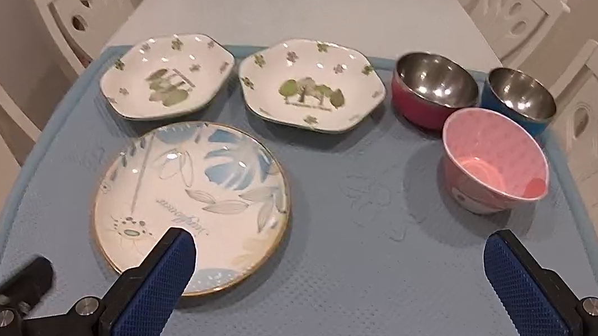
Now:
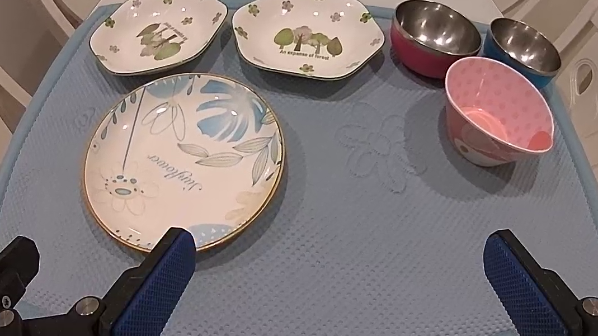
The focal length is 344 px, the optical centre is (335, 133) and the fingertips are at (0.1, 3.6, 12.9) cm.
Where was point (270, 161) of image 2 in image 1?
[275, 210]
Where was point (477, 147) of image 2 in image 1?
[474, 196]
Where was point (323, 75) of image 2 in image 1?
[326, 127]
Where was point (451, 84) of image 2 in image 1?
[448, 135]
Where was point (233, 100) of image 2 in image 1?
[240, 150]
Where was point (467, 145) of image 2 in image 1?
[464, 194]
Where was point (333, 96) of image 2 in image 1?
[336, 148]
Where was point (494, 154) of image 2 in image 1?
[490, 202]
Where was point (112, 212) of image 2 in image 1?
[121, 251]
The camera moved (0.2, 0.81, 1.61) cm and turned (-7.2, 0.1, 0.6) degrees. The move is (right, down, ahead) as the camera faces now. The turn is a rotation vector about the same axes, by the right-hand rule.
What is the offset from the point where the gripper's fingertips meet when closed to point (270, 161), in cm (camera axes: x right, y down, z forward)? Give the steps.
In image 1: (275, 210)
Lens distortion: small
Corrected for the turn = (275, 210) rotated by (7.2, -0.1, -0.6) degrees = (276, 166)
Shift in x = 276 - 270 = 6 px, too small to triangulate
Estimated depth ≈ 31.0 cm
Right of the camera ≈ -6.0 cm
Down from the camera ≈ 2.6 cm
From the fingertips = (right, down, depth) - fingertips = (-6.0, 2.6, 31.0) - (0.1, 3.6, 12.9) = (-6.1, -1.0, 18.1) cm
Between the fingers? no
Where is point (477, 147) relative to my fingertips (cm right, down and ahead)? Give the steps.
In image 1: (474, 196)
Lens distortion: small
Corrected for the turn = (474, 196) rotated by (7.2, -0.1, -0.6) degrees = (472, 151)
Shift in x = 472 - 477 = -5 px, too small to triangulate
Estimated depth ≈ 31.4 cm
Right of the camera ≈ 13.8 cm
Down from the camera ≈ 1.4 cm
From the fingertips = (right, down, depth) - fingertips = (13.8, 1.4, 31.4) - (0.1, 3.6, 12.9) = (13.7, -2.2, 18.5) cm
Between the fingers? no
